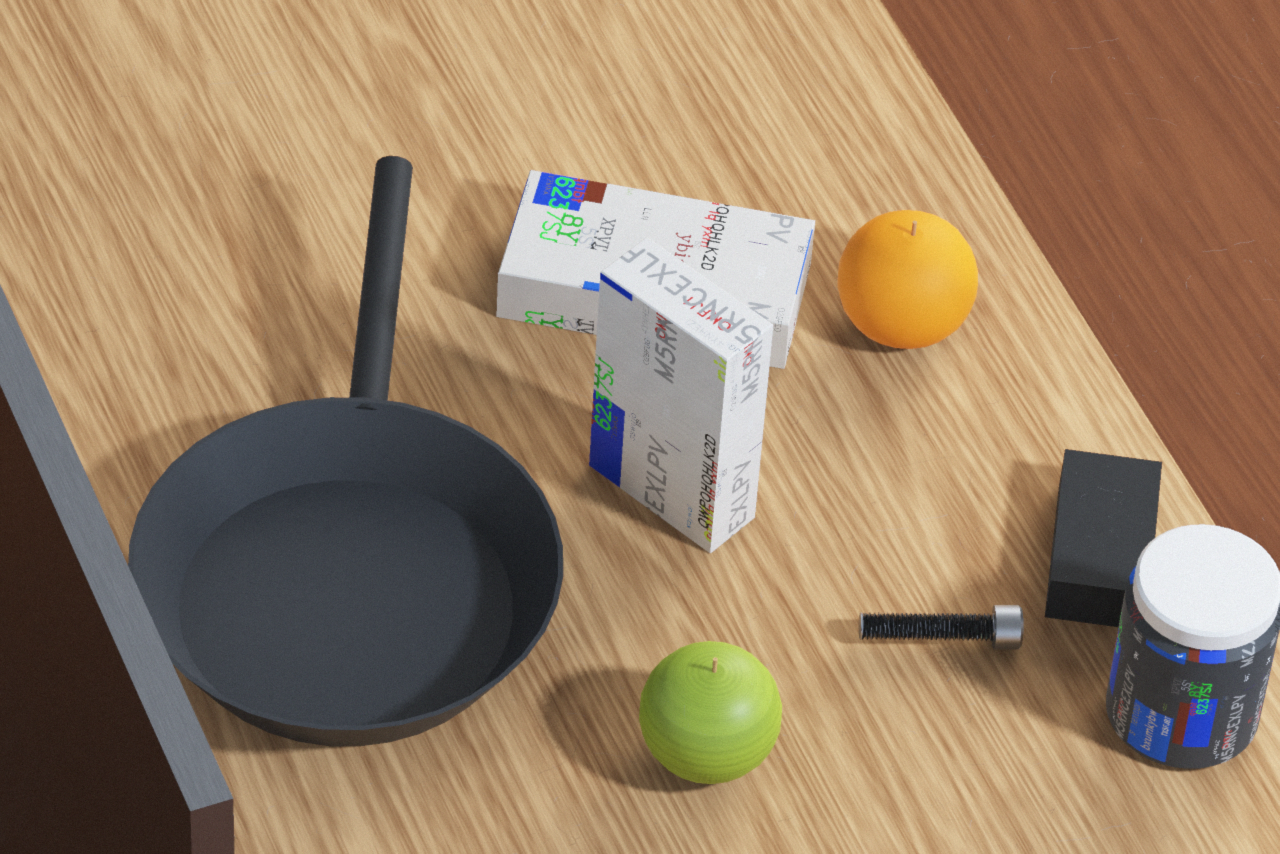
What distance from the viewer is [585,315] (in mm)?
2954

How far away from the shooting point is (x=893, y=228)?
2931mm

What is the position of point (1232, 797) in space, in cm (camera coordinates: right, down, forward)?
(32.3, 20.2, 275.9)

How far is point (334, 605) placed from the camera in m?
2.815

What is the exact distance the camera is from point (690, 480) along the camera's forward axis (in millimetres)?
2829

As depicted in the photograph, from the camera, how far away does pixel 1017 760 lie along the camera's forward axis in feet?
9.086

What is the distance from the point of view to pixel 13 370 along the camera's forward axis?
7.827ft

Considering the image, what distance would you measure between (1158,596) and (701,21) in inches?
24.10

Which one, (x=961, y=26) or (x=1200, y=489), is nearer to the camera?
(x=1200, y=489)

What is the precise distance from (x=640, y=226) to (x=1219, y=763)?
1.587 feet

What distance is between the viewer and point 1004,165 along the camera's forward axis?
163.44 inches

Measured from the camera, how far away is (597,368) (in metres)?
2.833

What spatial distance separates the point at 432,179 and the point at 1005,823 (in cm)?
57.4

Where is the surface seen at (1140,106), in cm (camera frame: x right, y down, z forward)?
(41.6, -26.7, 420.5)

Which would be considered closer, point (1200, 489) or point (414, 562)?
point (414, 562)

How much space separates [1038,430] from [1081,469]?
6.9 cm

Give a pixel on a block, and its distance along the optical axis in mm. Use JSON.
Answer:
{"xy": [1099, 533], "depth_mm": 2838}

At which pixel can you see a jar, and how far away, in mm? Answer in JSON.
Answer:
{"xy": [1194, 647], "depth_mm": 2692}

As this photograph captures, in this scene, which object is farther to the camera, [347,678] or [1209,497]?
[1209,497]
